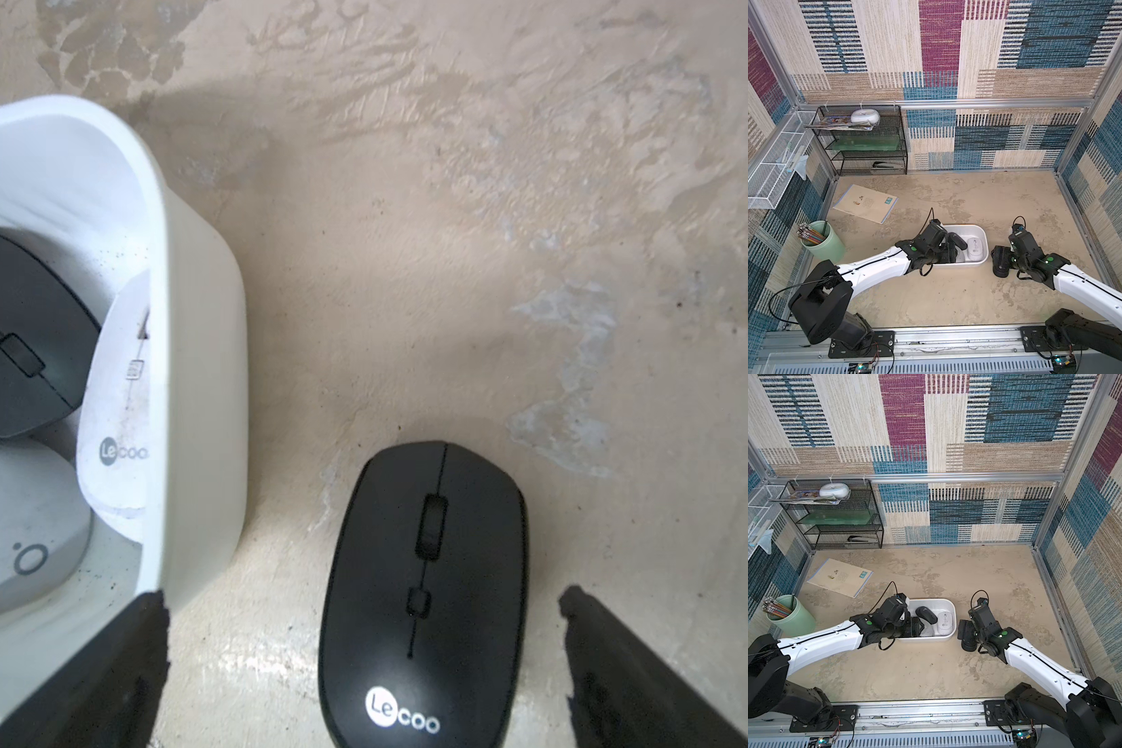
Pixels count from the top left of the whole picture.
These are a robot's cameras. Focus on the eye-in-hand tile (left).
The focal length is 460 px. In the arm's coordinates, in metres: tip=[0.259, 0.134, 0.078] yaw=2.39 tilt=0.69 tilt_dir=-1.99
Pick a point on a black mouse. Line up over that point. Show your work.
Black mouse: pixel (425, 594)
Where the gripper would land: (404, 575)
Error right in the picture ≈ 0.006 m
Error up in the picture ≈ -0.004 m
Picture right, in the arm's axes = (cos(yaw), sin(yaw)) = (cos(2.39), sin(2.39)) = (-0.731, 0.683)
Picture up, in the arm's axes = (-sin(yaw), cos(yaw)) = (-0.683, -0.731)
Move = error right · picture right + error up · picture up = 0.006 · (-0.731, 0.683) + (-0.004) · (-0.683, -0.731) = (-0.002, 0.007) m
Goal = tip + move = (0.259, 0.134) + (-0.002, 0.007) = (0.257, 0.141) m
Distance to move = √((-0.002)² + 0.007²) = 0.007 m
Lined up already (within 0.02 m)? 0.007 < 0.02, so yes
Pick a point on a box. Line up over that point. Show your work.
Box: pixel (199, 354)
Where the gripper would land: (404, 575)
Error right in the picture ≈ -0.056 m
Error up in the picture ≈ 0.058 m
Picture right, in the arm's axes = (cos(yaw), sin(yaw)) = (cos(2.39), sin(2.39)) = (-0.731, 0.683)
Picture up, in the arm's axes = (-sin(yaw), cos(yaw)) = (-0.683, -0.731)
Move = error right · picture right + error up · picture up = -0.056 · (-0.731, 0.683) + 0.058 · (-0.683, -0.731) = (0.001, -0.081) m
Goal = tip + move = (0.259, 0.134) + (0.001, -0.081) = (0.260, 0.053) m
Distance to move = √(0.001² + (-0.081)²) = 0.081 m
Lined up already (within 0.02 m)? 0.081 ≥ 0.02, so no
